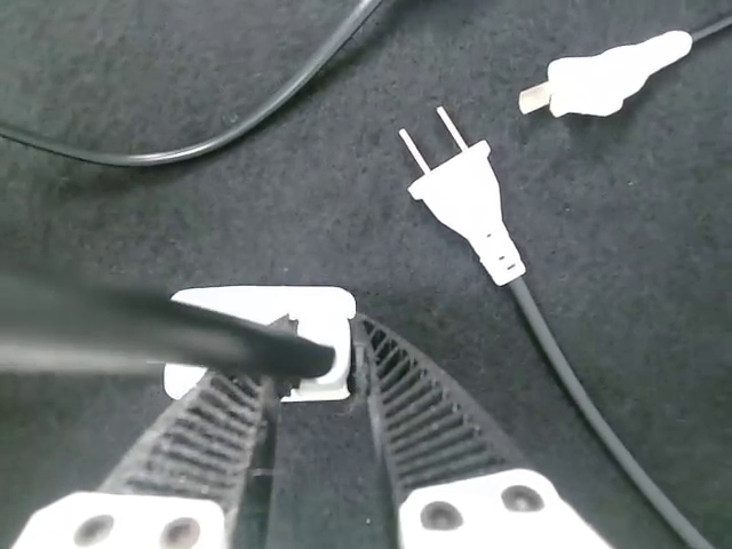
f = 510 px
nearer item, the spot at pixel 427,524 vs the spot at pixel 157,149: the spot at pixel 427,524
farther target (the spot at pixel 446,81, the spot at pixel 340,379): the spot at pixel 446,81
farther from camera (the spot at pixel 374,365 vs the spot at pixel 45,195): the spot at pixel 45,195
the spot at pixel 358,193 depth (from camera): 15.9 centimetres
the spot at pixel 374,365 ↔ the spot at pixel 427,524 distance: 4.2 centimetres
